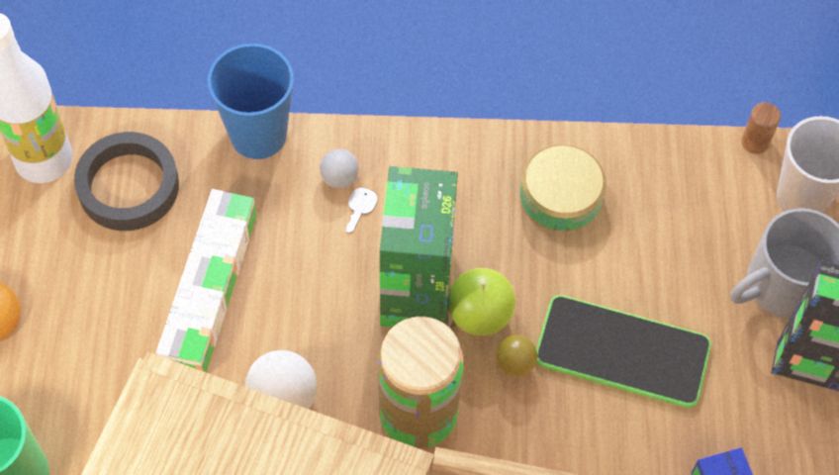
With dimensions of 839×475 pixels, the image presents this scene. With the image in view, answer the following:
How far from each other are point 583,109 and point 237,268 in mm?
1059

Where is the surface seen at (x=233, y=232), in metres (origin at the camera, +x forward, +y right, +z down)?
(1.522, -0.182, -0.005)

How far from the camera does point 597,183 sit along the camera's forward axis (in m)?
1.558

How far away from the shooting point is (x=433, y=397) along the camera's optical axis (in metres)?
1.351

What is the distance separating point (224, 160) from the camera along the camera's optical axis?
5.262 feet

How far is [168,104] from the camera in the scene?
2.461m

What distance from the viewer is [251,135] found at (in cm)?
154.9

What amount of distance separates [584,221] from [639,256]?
2.60 inches

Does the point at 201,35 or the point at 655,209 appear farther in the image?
the point at 201,35

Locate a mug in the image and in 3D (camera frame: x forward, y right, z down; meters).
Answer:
(792, 255), at (1.559, 0.374, 0.018)

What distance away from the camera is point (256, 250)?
5.105 feet

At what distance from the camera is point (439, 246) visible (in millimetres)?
1380

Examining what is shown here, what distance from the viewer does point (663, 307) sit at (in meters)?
1.535

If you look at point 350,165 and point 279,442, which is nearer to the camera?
point 279,442

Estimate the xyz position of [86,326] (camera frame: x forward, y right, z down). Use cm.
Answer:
(151.4, -32.4, 8.6)

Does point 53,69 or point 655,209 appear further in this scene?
point 53,69

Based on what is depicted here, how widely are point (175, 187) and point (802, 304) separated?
2.050 ft

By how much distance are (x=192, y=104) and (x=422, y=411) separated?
1.205 m
